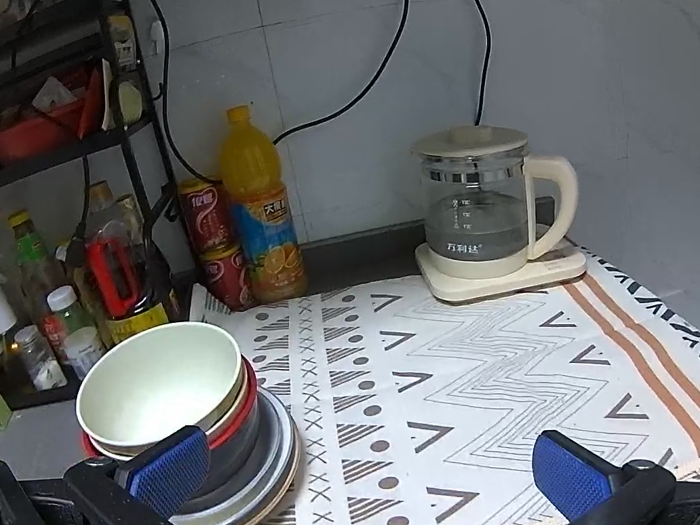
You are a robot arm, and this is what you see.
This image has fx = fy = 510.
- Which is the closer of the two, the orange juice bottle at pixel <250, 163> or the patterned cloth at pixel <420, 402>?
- the patterned cloth
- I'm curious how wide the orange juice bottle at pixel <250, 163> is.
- 78mm
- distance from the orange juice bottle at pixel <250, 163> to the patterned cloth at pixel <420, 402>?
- 376mm
